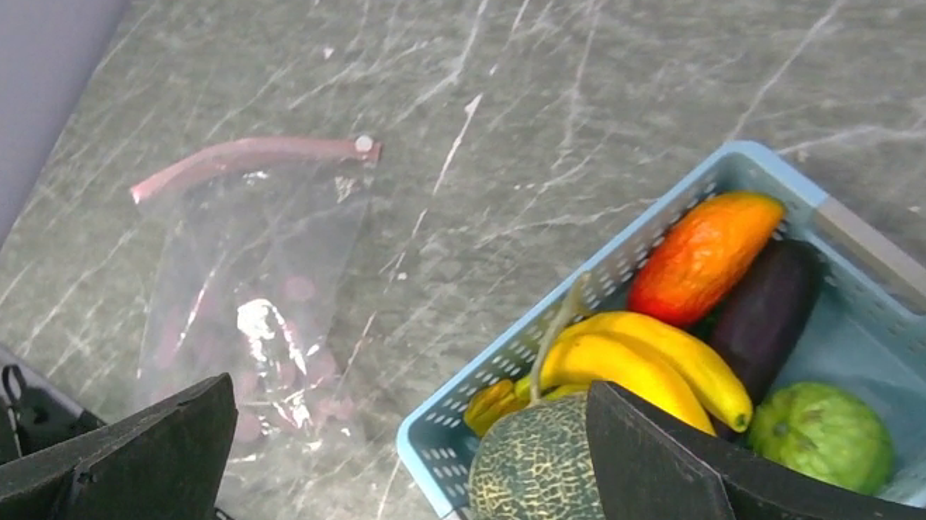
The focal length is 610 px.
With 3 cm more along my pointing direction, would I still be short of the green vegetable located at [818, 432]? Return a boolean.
True
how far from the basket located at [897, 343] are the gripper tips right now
14.4 in
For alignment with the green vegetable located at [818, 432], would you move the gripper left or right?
Right
